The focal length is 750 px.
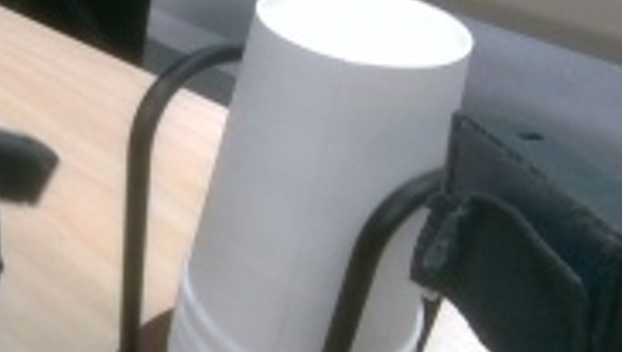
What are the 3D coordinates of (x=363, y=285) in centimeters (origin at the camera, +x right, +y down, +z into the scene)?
(1.1, 2.4, 17.7)

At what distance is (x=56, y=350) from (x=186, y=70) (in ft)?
0.439

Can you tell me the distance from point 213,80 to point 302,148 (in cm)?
169.3

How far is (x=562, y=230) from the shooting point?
8.3cm

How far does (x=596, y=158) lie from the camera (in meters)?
1.823

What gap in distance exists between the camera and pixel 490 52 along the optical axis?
7.339 feet

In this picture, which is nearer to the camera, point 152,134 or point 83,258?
point 152,134

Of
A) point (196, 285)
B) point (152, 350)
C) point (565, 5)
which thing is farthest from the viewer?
point (565, 5)

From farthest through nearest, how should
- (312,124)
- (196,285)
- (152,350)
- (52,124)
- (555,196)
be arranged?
(52,124) > (152,350) > (196,285) > (312,124) > (555,196)

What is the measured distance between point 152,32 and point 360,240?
188.9cm

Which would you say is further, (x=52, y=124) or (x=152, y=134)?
(x=52, y=124)

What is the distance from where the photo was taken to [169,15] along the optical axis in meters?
2.091

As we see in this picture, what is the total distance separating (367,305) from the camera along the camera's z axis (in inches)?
7.82

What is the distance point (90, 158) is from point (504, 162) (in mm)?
322

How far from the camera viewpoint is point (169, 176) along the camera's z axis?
1.264 feet

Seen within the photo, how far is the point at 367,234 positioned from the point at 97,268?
0.588 feet

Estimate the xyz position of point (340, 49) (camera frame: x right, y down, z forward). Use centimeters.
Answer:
(0.6, -2.9, 17.3)

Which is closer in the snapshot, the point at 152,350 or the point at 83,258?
the point at 152,350

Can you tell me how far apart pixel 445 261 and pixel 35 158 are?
162 mm

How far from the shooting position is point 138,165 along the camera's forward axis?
0.198 m

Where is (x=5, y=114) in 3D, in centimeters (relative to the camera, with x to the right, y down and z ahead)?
(-17.5, -3.4, 40.3)

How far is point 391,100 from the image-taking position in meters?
0.174

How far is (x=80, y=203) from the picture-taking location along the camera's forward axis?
34.9 centimetres
